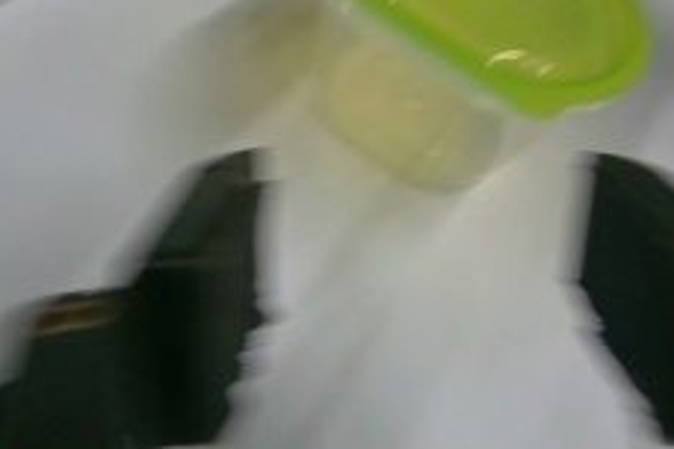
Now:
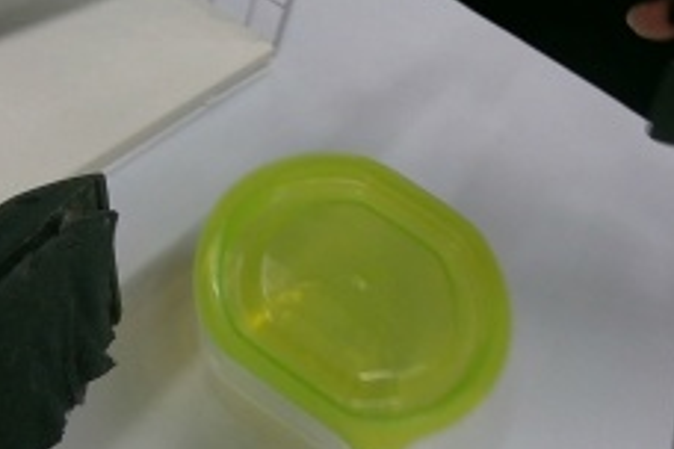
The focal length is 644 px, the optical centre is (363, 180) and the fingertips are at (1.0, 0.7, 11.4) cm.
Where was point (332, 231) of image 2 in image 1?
out of view
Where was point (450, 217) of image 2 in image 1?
out of view
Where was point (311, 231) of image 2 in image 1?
out of view
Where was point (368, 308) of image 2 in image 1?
[500, 4]
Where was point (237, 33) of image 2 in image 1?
out of view
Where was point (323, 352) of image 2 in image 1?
[462, 30]
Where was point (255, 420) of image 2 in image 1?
[365, 146]
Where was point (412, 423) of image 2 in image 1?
[567, 91]
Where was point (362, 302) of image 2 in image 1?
out of view
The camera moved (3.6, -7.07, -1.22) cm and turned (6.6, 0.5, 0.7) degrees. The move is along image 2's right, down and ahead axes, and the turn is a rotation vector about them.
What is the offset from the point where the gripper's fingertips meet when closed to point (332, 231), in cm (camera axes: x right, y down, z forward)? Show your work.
In image 1: out of view, so can't triangulate
Depth ~ 22.1 cm
Right of the camera = (x - centre x) * depth / focal length = (332 - 363) * 22.1 / 644 = -1.1 cm
Down from the camera = (y - centre y) * depth / focal length = (231 - 180) * 22.1 / 644 = 1.8 cm
Offset = (right, down, depth) - fingertips = (-1.1, 1.8, 22.1) - (1.0, 0.7, 11.4) = (-2.1, 1.1, 10.7) cm
Between the fingers? no
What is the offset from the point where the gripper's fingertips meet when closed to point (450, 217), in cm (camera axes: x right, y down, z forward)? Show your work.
In image 1: out of view, so can't triangulate
Depth ~ 23.7 cm
Right of the camera = (x - centre x) * depth / focal length = (450 - 363) * 23.7 / 644 = 3.2 cm
Down from the camera = (y - centre y) * depth / focal length = (217 - 180) * 23.7 / 644 = 1.4 cm
Offset = (right, down, depth) - fingertips = (3.2, 1.4, 23.7) - (1.0, 0.7, 11.4) = (2.2, 0.7, 12.3) cm
Between the fingers? no
